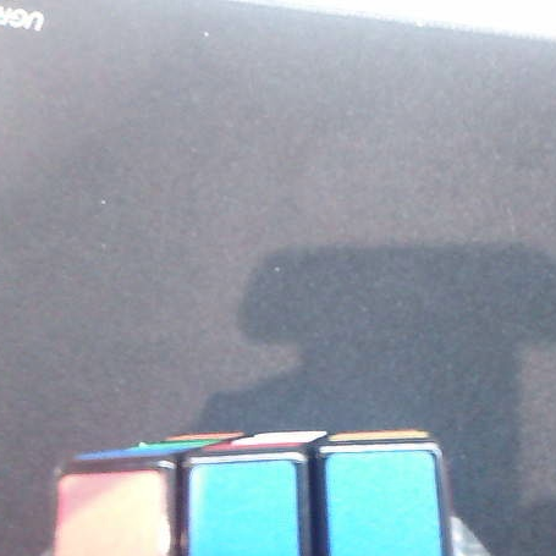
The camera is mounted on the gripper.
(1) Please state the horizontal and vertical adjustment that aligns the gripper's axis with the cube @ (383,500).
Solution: It needs 1.8 centimeters to the right and 1.3 centimeters up.
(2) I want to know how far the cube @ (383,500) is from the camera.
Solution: It's about 8.2 centimeters away.
